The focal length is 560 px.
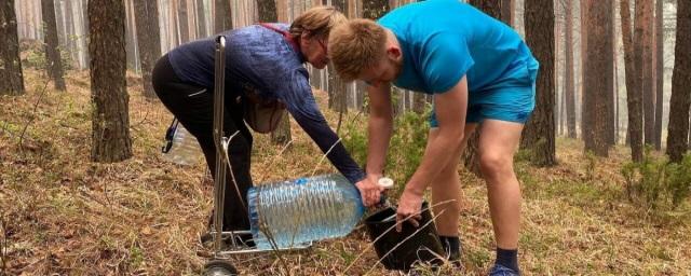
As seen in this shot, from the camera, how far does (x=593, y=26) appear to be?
14.9 meters

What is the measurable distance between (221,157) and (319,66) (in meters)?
0.85

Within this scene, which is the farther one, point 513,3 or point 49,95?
point 513,3

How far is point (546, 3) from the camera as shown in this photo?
25.3 ft

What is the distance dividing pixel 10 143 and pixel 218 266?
11.3ft

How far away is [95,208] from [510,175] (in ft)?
8.95

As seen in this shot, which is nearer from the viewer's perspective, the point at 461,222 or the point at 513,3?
the point at 461,222

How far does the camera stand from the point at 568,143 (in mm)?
21016

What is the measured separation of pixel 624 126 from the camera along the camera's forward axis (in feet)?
183

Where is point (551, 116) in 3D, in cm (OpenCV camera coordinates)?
(287, -29, 784)

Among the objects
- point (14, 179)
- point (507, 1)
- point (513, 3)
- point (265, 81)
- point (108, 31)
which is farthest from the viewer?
point (513, 3)

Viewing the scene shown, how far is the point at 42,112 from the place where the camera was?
6.98 meters

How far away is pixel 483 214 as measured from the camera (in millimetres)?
4535

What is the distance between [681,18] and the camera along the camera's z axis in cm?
745

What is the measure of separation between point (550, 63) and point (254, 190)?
601 centimetres

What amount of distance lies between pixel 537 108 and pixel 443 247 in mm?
5172

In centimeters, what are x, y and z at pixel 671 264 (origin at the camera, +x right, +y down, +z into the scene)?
(215, 84, 371)

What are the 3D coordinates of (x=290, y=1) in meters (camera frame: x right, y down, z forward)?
(-3.51, -8.79, 36.19)

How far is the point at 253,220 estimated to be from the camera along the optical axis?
302 cm

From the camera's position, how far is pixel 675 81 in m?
7.55

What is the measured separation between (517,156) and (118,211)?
440cm

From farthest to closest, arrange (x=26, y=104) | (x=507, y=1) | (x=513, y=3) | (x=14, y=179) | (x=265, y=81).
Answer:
(x=513, y=3) → (x=507, y=1) → (x=26, y=104) → (x=14, y=179) → (x=265, y=81)

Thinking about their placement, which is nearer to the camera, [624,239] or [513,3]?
[624,239]
